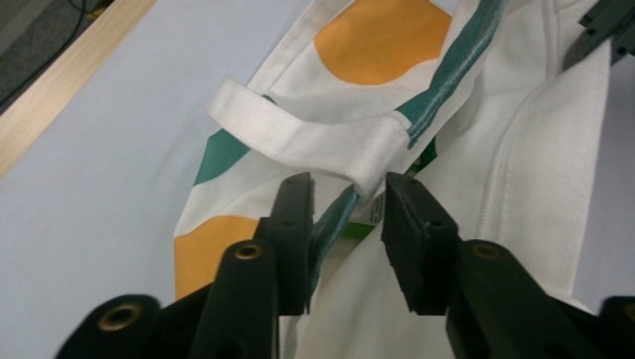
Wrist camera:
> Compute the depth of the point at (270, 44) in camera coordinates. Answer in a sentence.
I'd estimate 33 cm.
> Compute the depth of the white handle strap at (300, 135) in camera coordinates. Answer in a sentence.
I'd estimate 15 cm.
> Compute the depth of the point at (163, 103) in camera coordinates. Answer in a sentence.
I'd estimate 30 cm.
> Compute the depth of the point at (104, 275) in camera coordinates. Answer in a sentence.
I'd estimate 23 cm.
